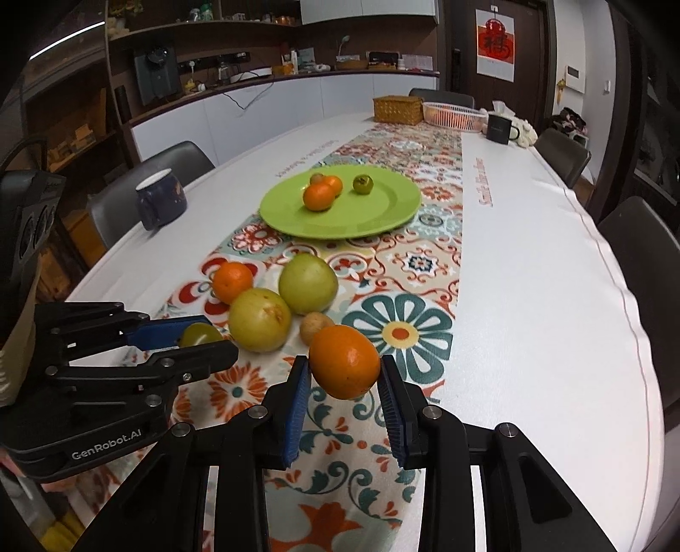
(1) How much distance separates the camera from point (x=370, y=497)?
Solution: 12 cm.
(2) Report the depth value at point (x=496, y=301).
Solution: 22 cm.
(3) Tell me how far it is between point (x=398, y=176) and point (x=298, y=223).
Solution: 18 cm.
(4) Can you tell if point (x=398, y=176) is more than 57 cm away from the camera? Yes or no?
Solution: No.
